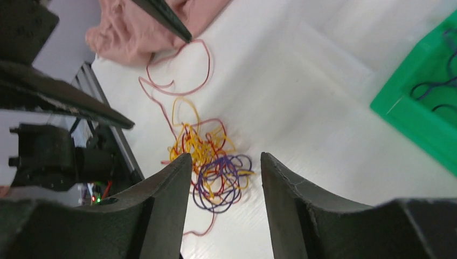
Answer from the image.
Q: For lining up with the green tray @ column 427, row 126, which lateral direction is correct for the gripper? Return JSON.
A: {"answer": "right"}
Q: Gripper needs clearance from the pink garment @ column 126, row 40. Right or left? Return JSON.
A: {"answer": "right"}
Q: From where the camera sits, is the green tray @ column 427, row 126 closer or farther than the pink garment @ column 126, row 40? Return JSON.
A: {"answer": "closer"}
Q: To reach the green tray @ column 427, row 126 in this image, which way should the pink garment @ column 126, row 40 go vertically? Return JSON.
A: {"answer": "down"}
